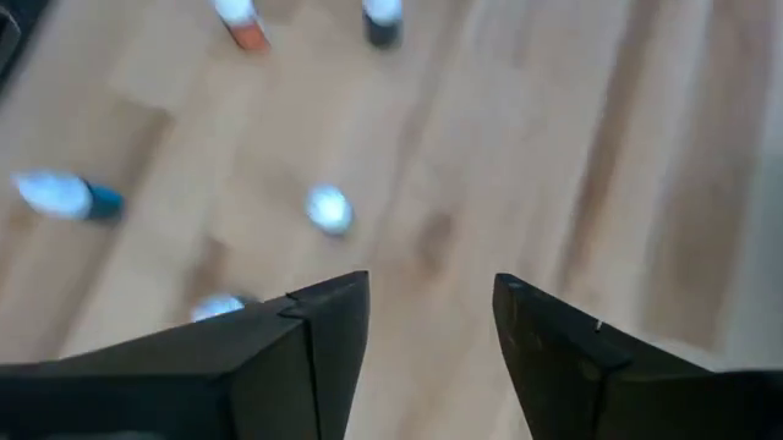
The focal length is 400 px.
find the forward offset of the white cap at x=328, y=208 from the fingertips along the approach axis
A: 67.4 cm
B: 6.7 cm
C: 31.2 cm
D: 14.5 cm
Answer: B: 6.7 cm
How far to the left or right of where the gripper is pointing is the white cap at x=328, y=208?
A: right by 4.1 cm
B: left by 4.1 cm
Answer: B: left by 4.1 cm
